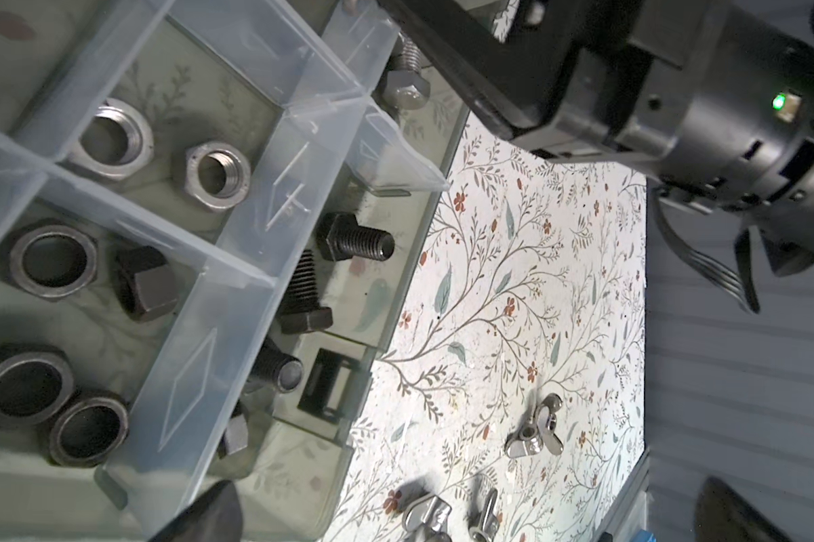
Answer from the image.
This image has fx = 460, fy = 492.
Prompt: To tow the silver nut seen at (215, 161) further from the centre of the photo, which side of it should the rope be tied to, left or right?
(1) right
(2) left
Response: (2) left

Prompt: With the camera held level facing north, which way from centre lies the hex nut seen at (143, 271), west or east?
(1) east
(2) west
Response: (2) west

Prompt: Does the left side of the frame lie nearer to the silver nut seen at (215, 161) than the right side does?
(1) no
(2) yes
Response: (2) yes

